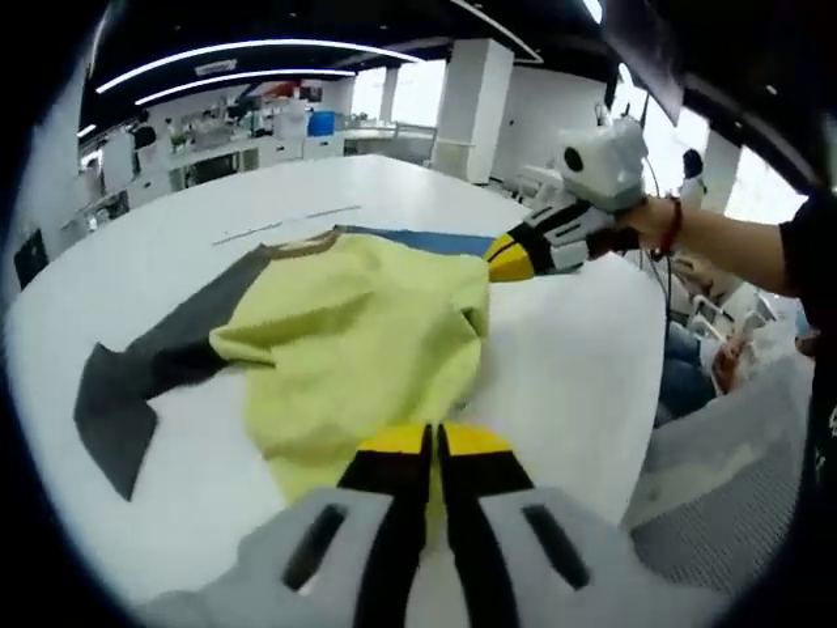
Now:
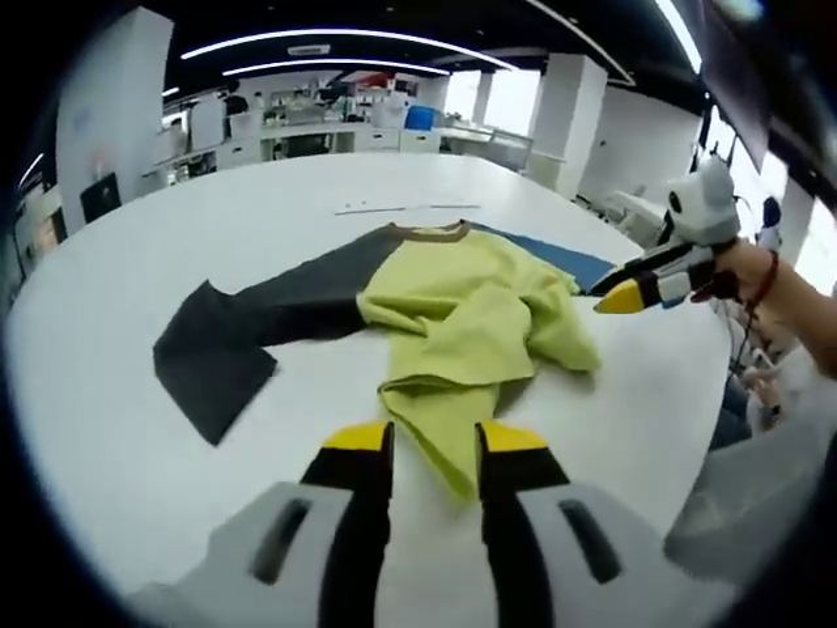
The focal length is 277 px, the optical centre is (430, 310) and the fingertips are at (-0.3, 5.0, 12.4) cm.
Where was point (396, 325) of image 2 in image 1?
[248, 358]
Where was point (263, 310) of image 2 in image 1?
[141, 363]
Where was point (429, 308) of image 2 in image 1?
[279, 333]
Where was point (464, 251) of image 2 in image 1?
[329, 261]
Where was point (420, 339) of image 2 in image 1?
[271, 370]
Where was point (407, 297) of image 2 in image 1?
[258, 326]
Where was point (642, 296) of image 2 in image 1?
[533, 264]
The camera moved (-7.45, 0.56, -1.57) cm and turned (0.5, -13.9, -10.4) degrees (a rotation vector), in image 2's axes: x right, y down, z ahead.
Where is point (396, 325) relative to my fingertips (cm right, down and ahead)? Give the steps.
Same point in image 1: (248, 358)
Lens distortion: too large to triangulate
Depth ≈ 23.7 cm
Right of the camera = (x − centre x) × depth ÷ focal length = (396 − 430) × 23.7 ÷ 277 = -2.9 cm
Down from the camera = (y − centre y) × depth ÷ focal length = (325 − 310) × 23.7 ÷ 277 = 1.3 cm
Offset = (right, down, depth) − fingertips = (-2.9, 1.3, 23.7) − (-0.3, 5.0, 12.4) = (-2.6, -3.7, 11.3) cm
Would the fingertips close on that exact spot? no
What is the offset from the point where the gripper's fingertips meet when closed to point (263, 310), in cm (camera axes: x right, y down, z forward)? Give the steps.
Same point in image 1: (141, 363)
Lens distortion: too large to triangulate
Depth ≈ 21.3 cm
Right of the camera ≈ -14.8 cm
Down from the camera ≈ 0.0 cm
Offset = (right, down, depth) − fingertips = (-14.8, 0.0, 21.3) − (-0.3, 5.0, 12.4) = (-14.5, -5.0, 8.9) cm
Would the fingertips close on that exact spot? no
